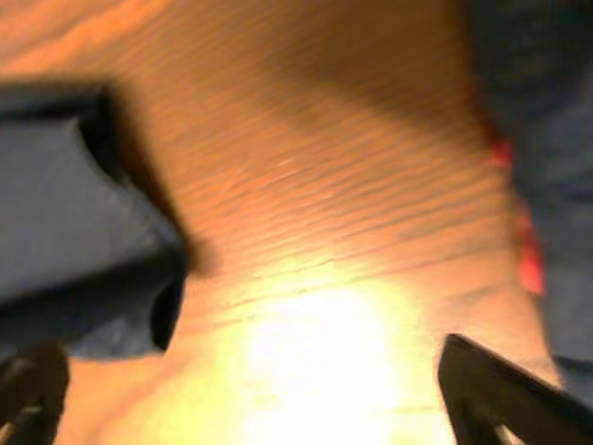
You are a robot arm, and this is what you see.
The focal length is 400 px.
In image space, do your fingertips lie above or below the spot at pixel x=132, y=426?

above

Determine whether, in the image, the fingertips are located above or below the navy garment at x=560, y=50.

below

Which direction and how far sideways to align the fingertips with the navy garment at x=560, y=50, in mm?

109 mm right

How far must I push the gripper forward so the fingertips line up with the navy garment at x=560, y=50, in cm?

8.2 cm

